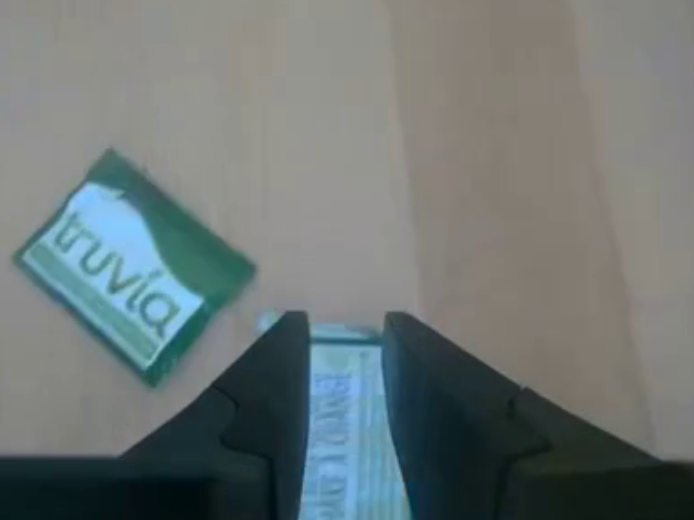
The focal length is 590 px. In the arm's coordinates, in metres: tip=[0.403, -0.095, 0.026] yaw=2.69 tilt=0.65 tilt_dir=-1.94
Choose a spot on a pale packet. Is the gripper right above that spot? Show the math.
Pale packet: pixel (343, 421)
Where the gripper would land: (338, 371)
Gap right in the picture ≈ 0.001 m
Gap up in the picture ≈ -0.012 m
Picture right, in the arm's axes = (cos(yaw), sin(yaw)) = (cos(2.69), sin(2.69)) = (-0.900, 0.436)
Picture up, in the arm's axes = (-sin(yaw), cos(yaw)) = (-0.436, -0.900)
Move = gap right × picture right + gap up × picture up = 0.001 × (-0.900, 0.436) + (-0.012) × (-0.436, -0.900) = (0.004, 0.011) m
Goal = tip + move = (0.403, -0.095) + (0.004, 0.011) = (0.407, -0.084) m
Length of the move = √(0.004² + 0.011²) = 0.012 m
Lined up (within 0.02 m)? 0.012 < 0.02, so yes
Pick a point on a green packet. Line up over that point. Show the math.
Green packet: pixel (136, 267)
Where the gripper would land: (338, 371)
Gap right in the picture ≈ -0.050 m
Gap up in the picture ≈ 0.026 m
Picture right, in the arm's axes = (cos(yaw), sin(yaw)) = (cos(2.69), sin(2.69)) = (-0.900, 0.436)
Picture up, in the arm's axes = (-sin(yaw), cos(yaw)) = (-0.436, -0.900)
Move = gap right × picture right + gap up × picture up = -0.050 × (-0.900, 0.436) + 0.026 × (-0.436, -0.900) = (0.034, -0.045) m
Goal = tip + move = (0.403, -0.095) + (0.034, -0.045) = (0.437, -0.140) m
Length of the move = √(0.034² + (-0.045)²) = 0.056 m
Lined up before moving (within 0.02 m)? 0.056 ≥ 0.02, so no
